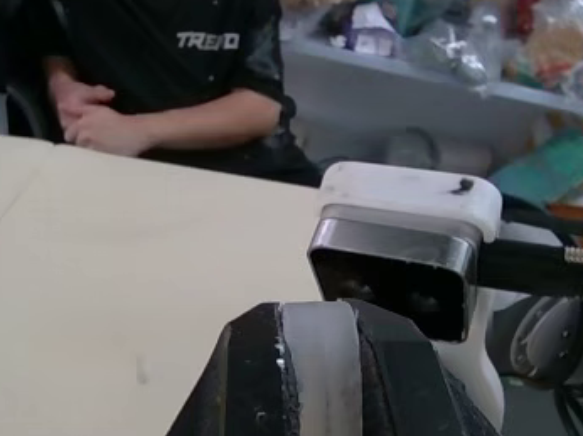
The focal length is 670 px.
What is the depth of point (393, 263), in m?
0.158
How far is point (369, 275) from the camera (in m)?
0.165
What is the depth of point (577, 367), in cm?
28.0
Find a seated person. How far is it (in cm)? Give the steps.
Pixel: (152, 27)
Opposite edges: (32, 68), (281, 9)
Size in pixels = √((281 − 32)² + (68 − 9)²) = 256 px
True size ≈ 40.6 cm
Distance from the camera = focal length × true size ÷ size in pixels = 670 × 40.6 ÷ 256 = 106.3 cm
